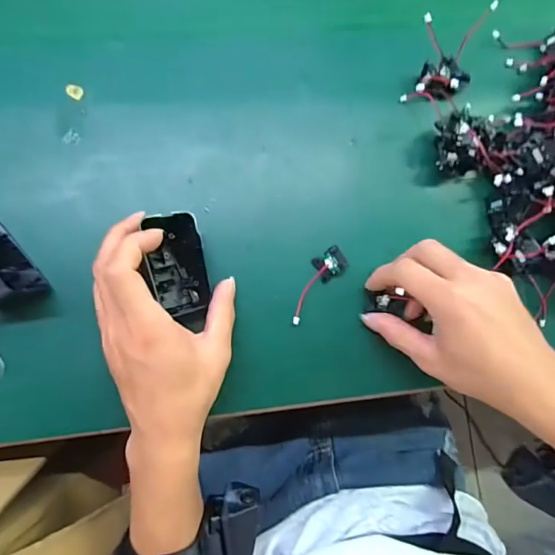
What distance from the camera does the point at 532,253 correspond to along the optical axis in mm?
334

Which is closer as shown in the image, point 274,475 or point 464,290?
point 464,290

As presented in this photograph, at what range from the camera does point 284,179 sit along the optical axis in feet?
1.14

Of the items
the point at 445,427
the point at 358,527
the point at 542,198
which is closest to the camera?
the point at 542,198

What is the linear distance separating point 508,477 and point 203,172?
12.72 inches

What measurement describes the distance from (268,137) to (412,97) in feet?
0.41

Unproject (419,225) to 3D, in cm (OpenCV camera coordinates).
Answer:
(11.6, -4.2, 35.9)

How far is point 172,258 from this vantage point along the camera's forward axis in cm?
32.5

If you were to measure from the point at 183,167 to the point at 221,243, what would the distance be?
66mm

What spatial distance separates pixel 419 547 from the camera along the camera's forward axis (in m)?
0.37

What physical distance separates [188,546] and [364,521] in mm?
173

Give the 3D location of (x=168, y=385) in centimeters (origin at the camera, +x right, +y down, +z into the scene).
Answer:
(-6.8, 6.7, 27.5)

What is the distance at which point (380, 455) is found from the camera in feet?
1.49

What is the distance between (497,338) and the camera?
0.867 feet

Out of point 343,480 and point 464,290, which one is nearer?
point 464,290

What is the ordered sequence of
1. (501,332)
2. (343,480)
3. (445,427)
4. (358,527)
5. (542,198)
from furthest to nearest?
(445,427) → (343,480) → (358,527) → (542,198) → (501,332)

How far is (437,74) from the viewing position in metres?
0.35

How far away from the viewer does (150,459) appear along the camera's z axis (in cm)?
28.5

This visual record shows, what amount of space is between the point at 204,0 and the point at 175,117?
11.9 centimetres

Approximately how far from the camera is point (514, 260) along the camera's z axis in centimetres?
34.7

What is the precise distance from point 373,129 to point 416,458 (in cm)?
33.5

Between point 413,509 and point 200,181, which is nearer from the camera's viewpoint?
point 200,181

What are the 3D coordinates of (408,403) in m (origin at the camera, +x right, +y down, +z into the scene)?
(0.143, 0.138, 0.475)
